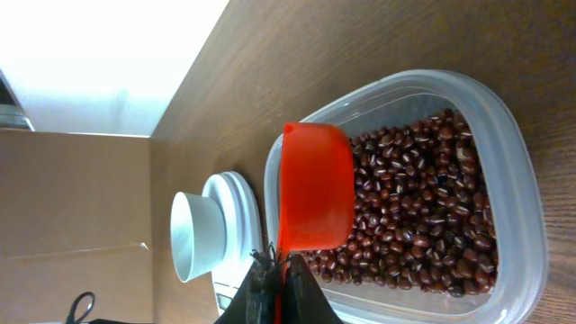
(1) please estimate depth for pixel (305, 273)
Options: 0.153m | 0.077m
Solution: 0.077m
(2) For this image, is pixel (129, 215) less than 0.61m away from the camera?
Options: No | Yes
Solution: No
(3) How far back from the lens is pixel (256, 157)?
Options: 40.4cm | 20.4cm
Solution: 40.4cm
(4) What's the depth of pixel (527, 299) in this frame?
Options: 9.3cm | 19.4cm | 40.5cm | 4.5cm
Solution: 9.3cm
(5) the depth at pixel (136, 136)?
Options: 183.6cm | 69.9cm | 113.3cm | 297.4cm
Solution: 113.3cm
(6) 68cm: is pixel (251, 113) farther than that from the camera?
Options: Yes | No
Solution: No
